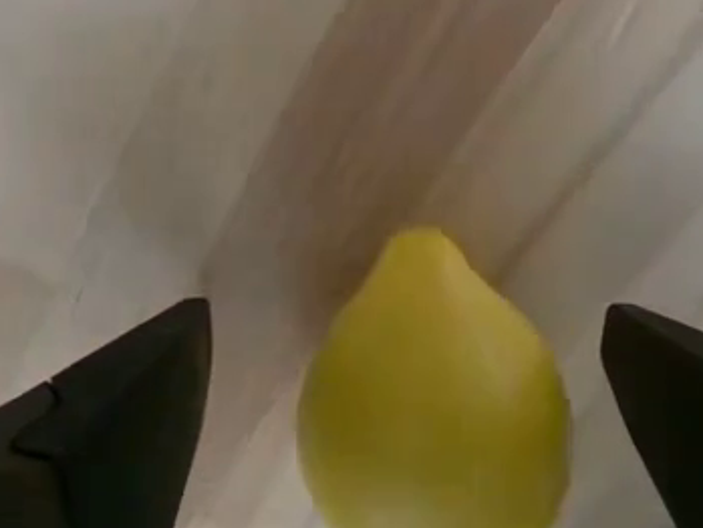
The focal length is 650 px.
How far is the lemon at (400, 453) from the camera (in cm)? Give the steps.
True size ≈ 4.4 cm
Edges: (328, 525), (533, 325)
Size in pixels = √((533 - 328)² + (525 - 325)²) = 286 px
Depth = focal length × true size / size in pixels = 650 × 4.4 / 286 = 10.0 cm
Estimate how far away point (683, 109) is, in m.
0.11
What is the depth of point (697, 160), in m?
0.12
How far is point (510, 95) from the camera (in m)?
0.11
